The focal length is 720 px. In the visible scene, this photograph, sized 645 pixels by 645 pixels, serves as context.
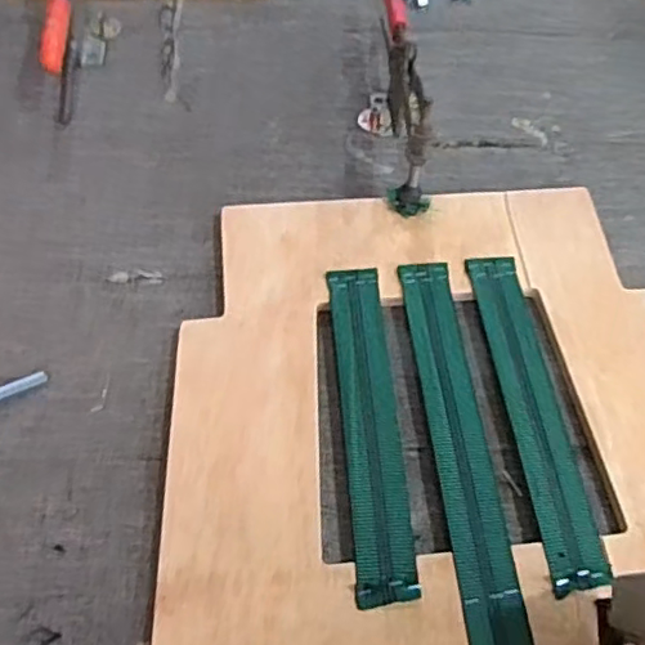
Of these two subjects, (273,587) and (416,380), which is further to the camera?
(416,380)

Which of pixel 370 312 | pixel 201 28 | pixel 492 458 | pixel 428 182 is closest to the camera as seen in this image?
pixel 492 458

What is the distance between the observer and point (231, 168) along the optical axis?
2.489 ft

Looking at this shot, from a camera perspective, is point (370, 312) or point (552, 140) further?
point (552, 140)

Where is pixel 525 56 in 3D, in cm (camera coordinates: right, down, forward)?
(24.3, -31.5, 86.2)

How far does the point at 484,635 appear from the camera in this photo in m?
0.501

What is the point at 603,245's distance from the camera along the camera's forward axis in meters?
0.689

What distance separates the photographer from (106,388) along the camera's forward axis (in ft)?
2.016

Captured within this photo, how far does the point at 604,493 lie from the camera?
0.565 metres

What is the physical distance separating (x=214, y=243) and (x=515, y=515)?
371mm

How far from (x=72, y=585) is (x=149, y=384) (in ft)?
0.563

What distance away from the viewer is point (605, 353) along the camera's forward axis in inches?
24.64

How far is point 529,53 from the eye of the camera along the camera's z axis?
2.834ft

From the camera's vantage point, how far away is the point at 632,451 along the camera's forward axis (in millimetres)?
573

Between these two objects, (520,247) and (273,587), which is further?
(520,247)

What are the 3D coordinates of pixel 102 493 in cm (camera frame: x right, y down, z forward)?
(-17.2, 13.5, 56.5)

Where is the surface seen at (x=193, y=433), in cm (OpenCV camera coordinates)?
(-10.2, 9.0, 57.7)

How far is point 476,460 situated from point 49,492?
0.338m

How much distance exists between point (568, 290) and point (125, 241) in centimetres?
41.8

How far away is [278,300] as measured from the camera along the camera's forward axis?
0.650m

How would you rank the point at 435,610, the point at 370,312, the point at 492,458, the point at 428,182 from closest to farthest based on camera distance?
the point at 435,610, the point at 492,458, the point at 370,312, the point at 428,182

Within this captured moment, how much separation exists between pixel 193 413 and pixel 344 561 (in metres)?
0.170

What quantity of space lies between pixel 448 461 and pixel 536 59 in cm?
53.4
